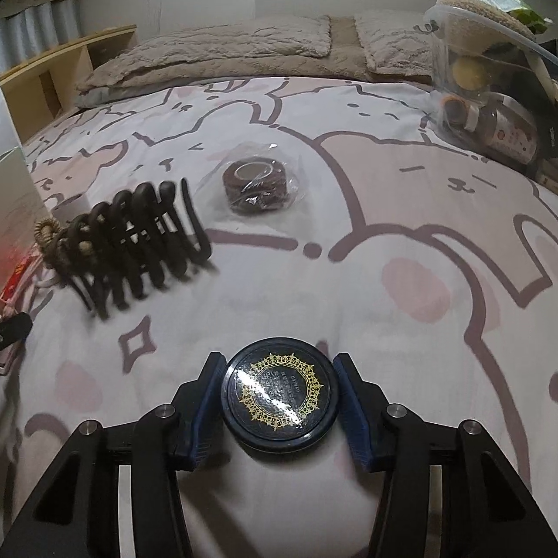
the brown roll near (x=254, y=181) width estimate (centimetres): 4.5
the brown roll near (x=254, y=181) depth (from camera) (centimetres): 17.9
